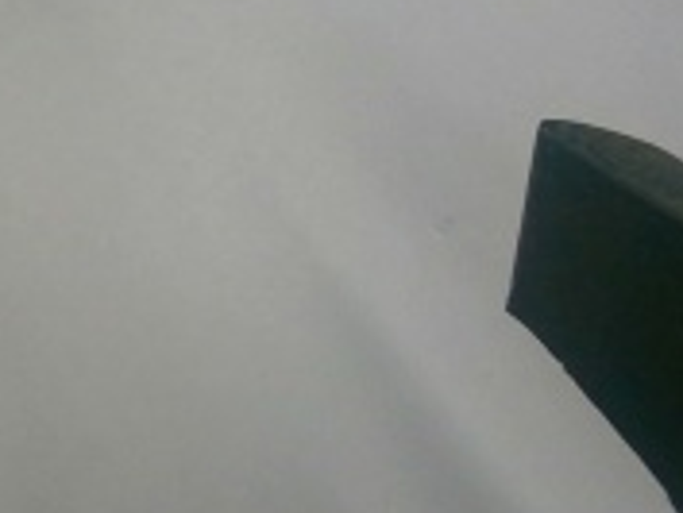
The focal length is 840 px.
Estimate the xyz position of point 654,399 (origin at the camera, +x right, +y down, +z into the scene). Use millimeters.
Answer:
(29, 14, 90)

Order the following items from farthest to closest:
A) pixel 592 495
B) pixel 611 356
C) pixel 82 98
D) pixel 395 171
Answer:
pixel 82 98, pixel 395 171, pixel 592 495, pixel 611 356

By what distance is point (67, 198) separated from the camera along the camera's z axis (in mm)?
220

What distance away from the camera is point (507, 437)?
0.610ft

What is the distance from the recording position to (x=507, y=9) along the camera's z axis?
0.22m

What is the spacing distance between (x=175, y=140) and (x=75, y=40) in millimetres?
51

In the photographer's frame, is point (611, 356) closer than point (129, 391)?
Yes

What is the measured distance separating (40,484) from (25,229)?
6.8 cm

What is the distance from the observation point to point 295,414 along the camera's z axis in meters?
0.19

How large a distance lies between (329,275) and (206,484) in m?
0.06

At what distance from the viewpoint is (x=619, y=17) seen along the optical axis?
0.708ft

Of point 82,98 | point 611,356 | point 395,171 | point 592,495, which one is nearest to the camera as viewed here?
point 611,356

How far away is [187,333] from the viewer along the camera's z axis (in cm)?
20.2

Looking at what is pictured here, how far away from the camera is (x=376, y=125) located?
21.5cm

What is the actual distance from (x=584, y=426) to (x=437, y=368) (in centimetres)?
3.0

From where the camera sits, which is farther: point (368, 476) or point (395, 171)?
point (395, 171)

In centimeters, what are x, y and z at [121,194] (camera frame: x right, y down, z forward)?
(-5.9, -1.6, 21.9)

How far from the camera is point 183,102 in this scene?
0.740 ft

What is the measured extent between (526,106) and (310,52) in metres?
0.06

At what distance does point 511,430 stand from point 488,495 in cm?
1.4

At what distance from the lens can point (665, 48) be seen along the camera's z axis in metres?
0.21

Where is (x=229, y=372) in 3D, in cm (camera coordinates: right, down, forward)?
(-2.7, 2.7, 19.8)

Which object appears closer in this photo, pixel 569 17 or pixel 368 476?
pixel 368 476
